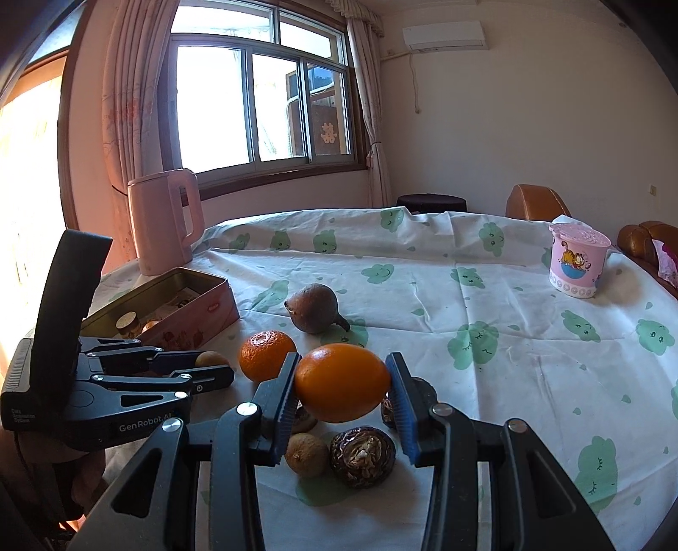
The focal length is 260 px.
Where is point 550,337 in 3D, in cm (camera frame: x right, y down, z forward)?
(21.0, 4.6, 19.7)

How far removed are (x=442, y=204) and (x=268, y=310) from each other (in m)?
1.886

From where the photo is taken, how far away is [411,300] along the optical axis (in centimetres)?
28.5

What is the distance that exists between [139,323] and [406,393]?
31.7 centimetres

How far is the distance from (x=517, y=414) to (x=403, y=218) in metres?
0.361

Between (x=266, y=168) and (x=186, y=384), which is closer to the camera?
(x=186, y=384)

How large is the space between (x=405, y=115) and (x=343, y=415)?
2.722 meters

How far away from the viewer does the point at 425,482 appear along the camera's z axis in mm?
111

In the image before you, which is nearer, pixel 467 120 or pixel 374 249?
pixel 374 249

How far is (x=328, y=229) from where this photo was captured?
1.490 feet

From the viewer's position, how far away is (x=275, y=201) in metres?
1.543

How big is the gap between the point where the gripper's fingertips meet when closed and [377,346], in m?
0.100

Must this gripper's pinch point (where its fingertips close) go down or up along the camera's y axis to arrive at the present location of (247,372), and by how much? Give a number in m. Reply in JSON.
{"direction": "down", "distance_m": 0.025}

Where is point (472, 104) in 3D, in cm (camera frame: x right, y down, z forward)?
(116.9, -168.4, 166.4)

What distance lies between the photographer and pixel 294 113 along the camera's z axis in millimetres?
1597

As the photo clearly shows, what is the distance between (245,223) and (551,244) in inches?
23.42

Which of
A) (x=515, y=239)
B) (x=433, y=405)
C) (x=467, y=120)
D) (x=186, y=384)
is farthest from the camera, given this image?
(x=467, y=120)

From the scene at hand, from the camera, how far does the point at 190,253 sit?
51.4cm

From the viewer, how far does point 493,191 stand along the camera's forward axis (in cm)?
194.5

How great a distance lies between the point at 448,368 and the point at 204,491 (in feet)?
0.648

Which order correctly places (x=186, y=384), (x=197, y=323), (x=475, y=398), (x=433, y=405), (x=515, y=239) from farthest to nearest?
(x=515, y=239), (x=197, y=323), (x=475, y=398), (x=186, y=384), (x=433, y=405)

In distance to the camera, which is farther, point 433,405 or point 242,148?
point 242,148

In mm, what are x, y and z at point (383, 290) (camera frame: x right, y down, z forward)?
(50, -2, 313)

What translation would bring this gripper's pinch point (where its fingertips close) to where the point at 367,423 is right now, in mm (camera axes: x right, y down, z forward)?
(16, 50, 26)

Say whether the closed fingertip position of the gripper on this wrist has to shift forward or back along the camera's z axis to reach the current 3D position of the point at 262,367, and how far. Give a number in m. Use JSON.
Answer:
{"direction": "forward", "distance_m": 0.048}

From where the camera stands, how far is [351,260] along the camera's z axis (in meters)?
0.409

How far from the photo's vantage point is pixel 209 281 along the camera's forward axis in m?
0.298
